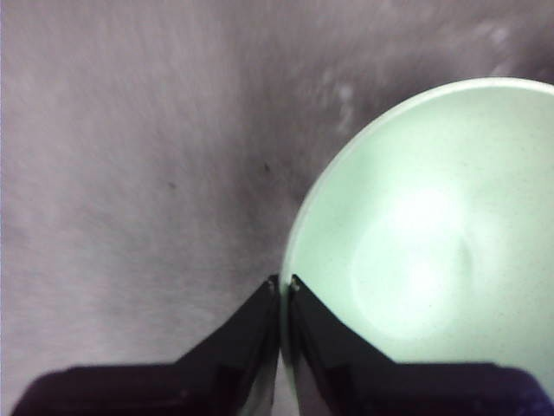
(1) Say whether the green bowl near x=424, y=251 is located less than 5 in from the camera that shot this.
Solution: No
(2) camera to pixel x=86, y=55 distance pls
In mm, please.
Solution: Roughly 324 mm
